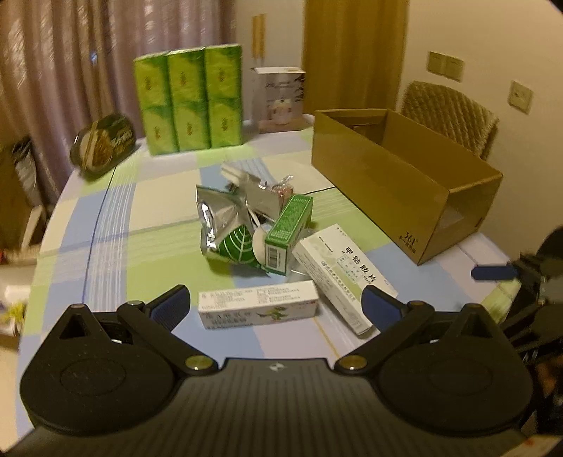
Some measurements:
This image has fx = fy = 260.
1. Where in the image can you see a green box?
(289,230)
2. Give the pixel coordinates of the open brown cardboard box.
(404,180)
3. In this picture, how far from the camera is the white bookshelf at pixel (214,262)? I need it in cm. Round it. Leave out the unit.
not found
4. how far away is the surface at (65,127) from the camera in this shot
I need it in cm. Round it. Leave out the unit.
105
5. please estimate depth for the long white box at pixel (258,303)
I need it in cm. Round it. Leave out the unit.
26
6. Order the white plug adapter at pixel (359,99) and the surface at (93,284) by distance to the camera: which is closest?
not visible
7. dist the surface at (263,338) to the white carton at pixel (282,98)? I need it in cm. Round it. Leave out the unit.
62
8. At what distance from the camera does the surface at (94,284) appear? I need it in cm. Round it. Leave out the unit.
30
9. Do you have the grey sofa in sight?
no
